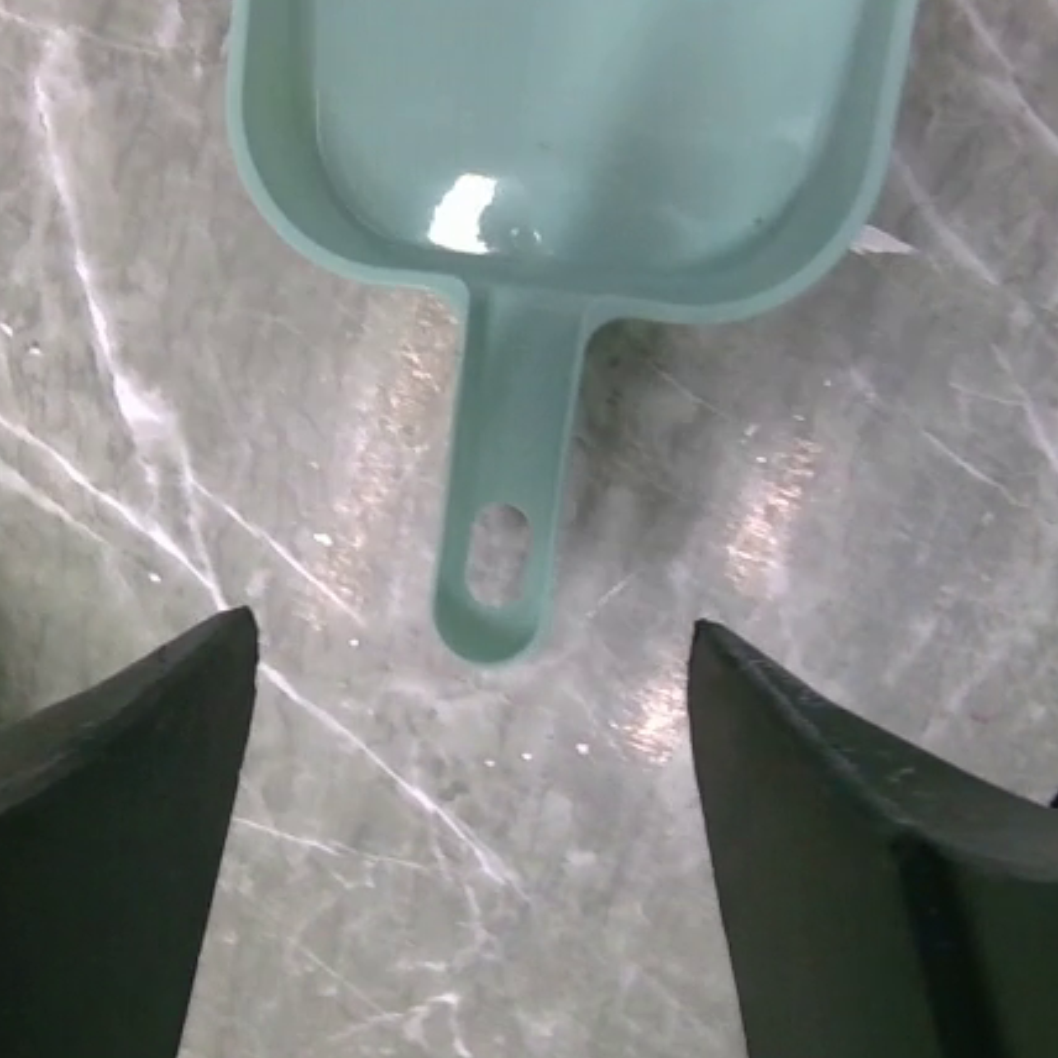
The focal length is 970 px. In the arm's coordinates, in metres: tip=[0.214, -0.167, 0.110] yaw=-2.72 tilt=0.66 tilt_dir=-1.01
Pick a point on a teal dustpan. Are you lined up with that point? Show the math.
Teal dustpan: at (567, 132)
Where the gripper would land, going straight down: (533, 513)
Gap right in the picture ≈ 0.006 m
Gap up in the picture ≈ 0.090 m
Picture right, in the arm's axes = (cos(yaw), sin(yaw)) = (cos(-2.72), sin(-2.72)) = (-0.912, -0.409)
Picture up, in the arm's axes = (-sin(yaw), cos(yaw)) = (0.409, -0.912)
Move = gap right · picture right + gap up · picture up = 0.006 · (-0.912, -0.409) + 0.090 · (0.409, -0.912) = (0.031, -0.085) m
New position = tip + move = (0.214, -0.167) + (0.031, -0.085) = (0.245, -0.252) m
Distance to move = √(0.031² + (-0.085)²) = 0.090 m
Lined up (within 0.02 m)? 0.090 ≥ 0.02, so no
